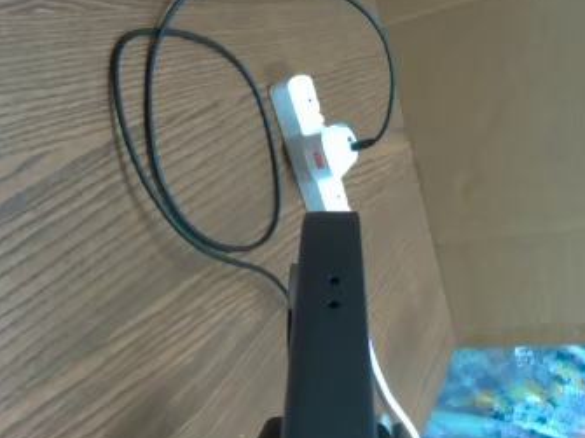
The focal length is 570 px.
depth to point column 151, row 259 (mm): 413
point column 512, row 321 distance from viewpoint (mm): 973
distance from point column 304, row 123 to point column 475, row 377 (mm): 716
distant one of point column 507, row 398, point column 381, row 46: point column 507, row 398
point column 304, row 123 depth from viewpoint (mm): 586
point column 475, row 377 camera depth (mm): 1066
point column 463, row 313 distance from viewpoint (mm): 1008
